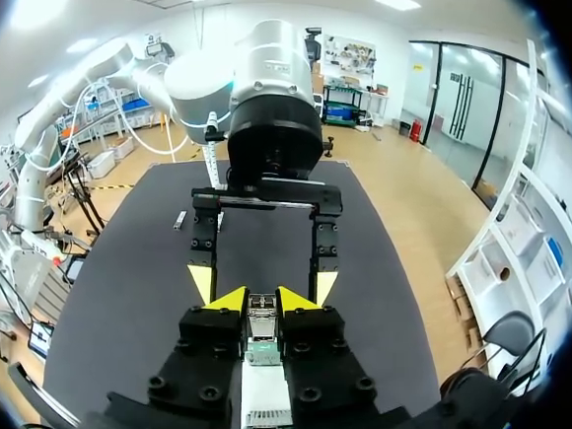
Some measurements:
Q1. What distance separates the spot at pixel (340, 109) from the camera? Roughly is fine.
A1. Approximately 329 centimetres.

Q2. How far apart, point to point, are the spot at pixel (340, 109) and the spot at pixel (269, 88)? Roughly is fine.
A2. Approximately 372 centimetres.

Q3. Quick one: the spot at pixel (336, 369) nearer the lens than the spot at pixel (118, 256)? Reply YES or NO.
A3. YES.

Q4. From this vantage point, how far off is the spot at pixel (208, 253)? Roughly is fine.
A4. Approximately 16 centimetres.

